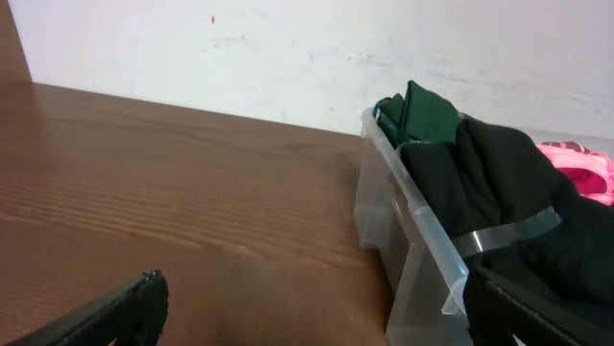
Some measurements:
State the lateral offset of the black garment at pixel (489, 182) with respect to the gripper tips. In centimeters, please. Looks like 11.5 cm right.
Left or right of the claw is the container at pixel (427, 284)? My answer: right.
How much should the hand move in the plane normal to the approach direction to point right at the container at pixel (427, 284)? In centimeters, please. The gripper should go 7.8 cm right and 8.1 cm down.
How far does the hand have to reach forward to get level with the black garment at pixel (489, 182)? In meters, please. Looks like 0.103 m.
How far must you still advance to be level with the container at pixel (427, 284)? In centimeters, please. 7.8 cm or so.
